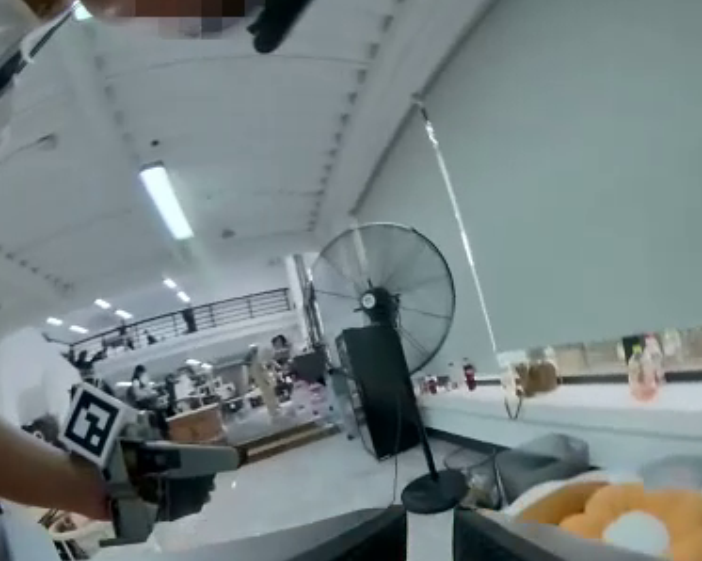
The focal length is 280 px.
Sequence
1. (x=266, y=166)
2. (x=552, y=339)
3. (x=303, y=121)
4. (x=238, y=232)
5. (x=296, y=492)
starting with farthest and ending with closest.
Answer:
1. (x=238, y=232)
2. (x=266, y=166)
3. (x=303, y=121)
4. (x=296, y=492)
5. (x=552, y=339)

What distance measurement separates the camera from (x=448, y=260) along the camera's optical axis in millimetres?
1941

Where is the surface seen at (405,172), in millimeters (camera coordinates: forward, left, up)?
(2417, -422, 923)

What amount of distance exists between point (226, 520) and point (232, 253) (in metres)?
3.444

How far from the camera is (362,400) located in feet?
6.534

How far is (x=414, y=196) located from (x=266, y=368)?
343.1 cm

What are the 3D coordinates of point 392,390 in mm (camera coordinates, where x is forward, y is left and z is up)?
(2041, -294, -831)

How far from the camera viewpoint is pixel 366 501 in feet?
4.341

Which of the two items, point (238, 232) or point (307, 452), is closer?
point (307, 452)

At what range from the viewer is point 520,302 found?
1.337 m

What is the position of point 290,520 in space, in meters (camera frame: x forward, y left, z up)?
(1.350, 0.456, -1.379)

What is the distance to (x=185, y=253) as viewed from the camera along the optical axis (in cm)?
393.2

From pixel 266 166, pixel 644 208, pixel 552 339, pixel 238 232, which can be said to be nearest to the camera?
pixel 644 208

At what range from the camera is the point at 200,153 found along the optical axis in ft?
8.758

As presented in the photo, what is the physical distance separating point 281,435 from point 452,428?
2.356m

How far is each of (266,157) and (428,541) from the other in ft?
10.887

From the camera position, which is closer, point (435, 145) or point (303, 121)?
point (435, 145)

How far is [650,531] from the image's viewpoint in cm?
14.7

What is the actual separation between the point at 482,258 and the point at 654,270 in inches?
38.04

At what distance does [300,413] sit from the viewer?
3.582 m

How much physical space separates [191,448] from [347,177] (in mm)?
3142

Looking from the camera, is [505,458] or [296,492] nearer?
[505,458]

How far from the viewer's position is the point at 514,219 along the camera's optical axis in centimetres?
136.4
